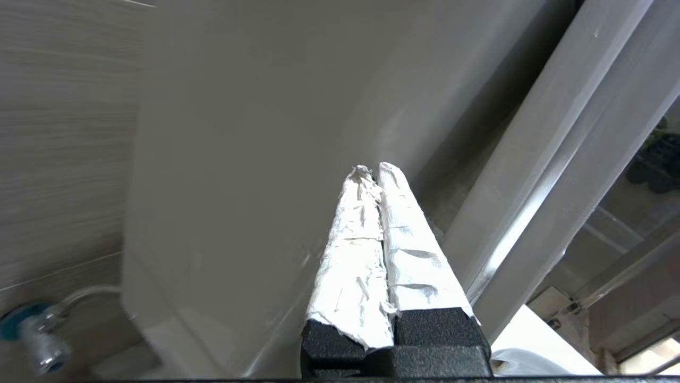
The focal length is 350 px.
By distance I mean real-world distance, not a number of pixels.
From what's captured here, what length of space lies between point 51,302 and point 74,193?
0.177 m

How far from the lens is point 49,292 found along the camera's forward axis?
0.418 metres

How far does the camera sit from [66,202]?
356 mm

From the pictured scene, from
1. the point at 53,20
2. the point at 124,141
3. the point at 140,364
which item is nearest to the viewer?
the point at 53,20

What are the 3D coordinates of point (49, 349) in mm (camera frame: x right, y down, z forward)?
(-335, 176, 400)

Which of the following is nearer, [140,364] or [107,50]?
[107,50]

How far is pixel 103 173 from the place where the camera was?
35.9cm

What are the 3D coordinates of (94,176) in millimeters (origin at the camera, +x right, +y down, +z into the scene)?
(-252, -21, 355)

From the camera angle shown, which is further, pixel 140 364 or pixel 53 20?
pixel 140 364

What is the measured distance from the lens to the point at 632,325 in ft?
3.327

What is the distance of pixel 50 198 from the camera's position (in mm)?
343

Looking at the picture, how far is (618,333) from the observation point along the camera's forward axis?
1027 mm

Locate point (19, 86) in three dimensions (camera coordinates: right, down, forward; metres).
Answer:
(-0.248, -0.085, 0.269)

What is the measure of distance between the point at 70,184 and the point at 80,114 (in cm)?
8.2

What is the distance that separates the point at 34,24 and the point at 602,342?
1407mm

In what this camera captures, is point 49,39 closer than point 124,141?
Yes

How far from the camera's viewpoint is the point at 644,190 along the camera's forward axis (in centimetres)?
117.5

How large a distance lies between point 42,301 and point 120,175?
0.200 m

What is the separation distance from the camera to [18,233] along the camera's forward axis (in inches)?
13.66

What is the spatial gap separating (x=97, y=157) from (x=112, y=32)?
126 millimetres

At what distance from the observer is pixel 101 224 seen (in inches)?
15.81

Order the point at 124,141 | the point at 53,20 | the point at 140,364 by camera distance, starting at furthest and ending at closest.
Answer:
the point at 140,364 → the point at 124,141 → the point at 53,20

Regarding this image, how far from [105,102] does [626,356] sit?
4.354 feet
